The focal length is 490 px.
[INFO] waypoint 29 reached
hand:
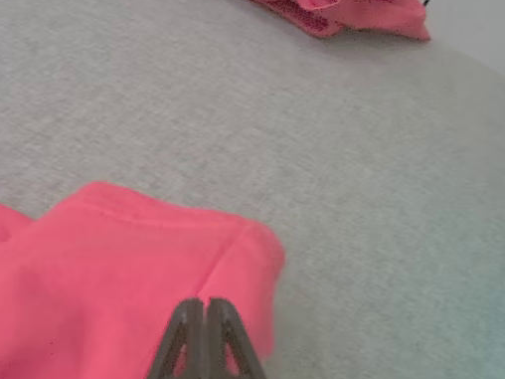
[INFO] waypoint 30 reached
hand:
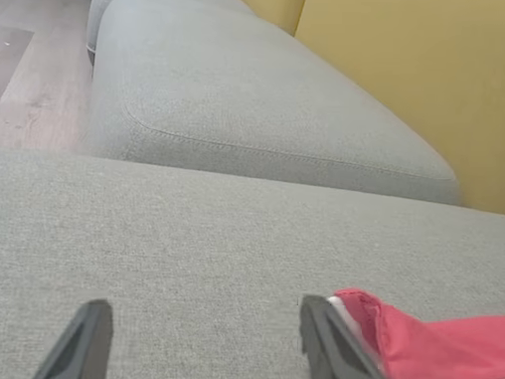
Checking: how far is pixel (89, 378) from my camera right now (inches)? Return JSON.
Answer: {"estimate_in": 3}
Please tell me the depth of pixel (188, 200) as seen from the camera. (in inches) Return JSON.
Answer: {"estimate_in": 15}
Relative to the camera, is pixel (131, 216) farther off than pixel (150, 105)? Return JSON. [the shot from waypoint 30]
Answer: {"estimate": false}
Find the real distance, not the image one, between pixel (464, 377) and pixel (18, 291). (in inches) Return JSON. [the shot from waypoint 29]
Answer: {"estimate_in": 7}
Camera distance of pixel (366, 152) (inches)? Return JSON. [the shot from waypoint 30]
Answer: {"estimate_in": 29}
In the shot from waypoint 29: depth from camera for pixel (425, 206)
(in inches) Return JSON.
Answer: {"estimate_in": 10}
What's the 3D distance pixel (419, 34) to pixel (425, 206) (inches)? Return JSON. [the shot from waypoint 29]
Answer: {"estimate_in": 7}
